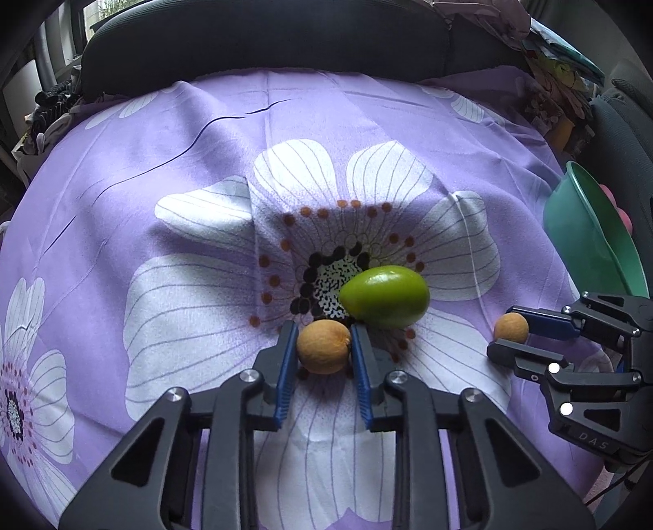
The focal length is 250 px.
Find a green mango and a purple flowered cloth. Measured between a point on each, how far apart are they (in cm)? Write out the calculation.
Green mango: at (386, 297), depth ≈ 11.1 cm
Purple flowered cloth: at (212, 210), depth ≈ 12.2 cm
Gap in the image plane ≈ 9.9 cm
Depth gap = 12.2 − 11.1 = 1.1 cm
Straight-line distance = √(gap in the image plane² + depth gap²) = √(9.9² + 1.1²) = 10.0 cm
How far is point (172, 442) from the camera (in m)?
0.044
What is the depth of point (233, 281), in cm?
11.7
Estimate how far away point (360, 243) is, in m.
0.134
